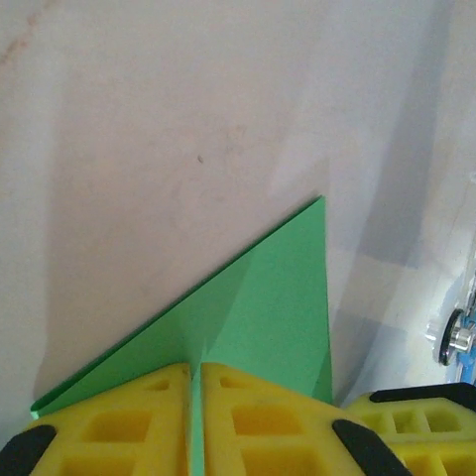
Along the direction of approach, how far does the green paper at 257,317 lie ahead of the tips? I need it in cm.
Roughly 2.1 centimeters
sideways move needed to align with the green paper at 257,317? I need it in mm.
19 millimeters to the right
